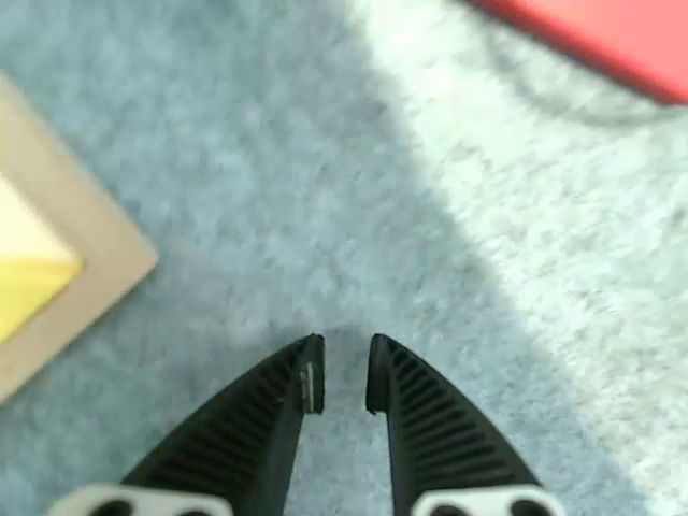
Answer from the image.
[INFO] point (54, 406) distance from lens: 13 centimetres
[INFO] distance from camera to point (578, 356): 14 centimetres
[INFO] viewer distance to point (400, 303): 13 centimetres
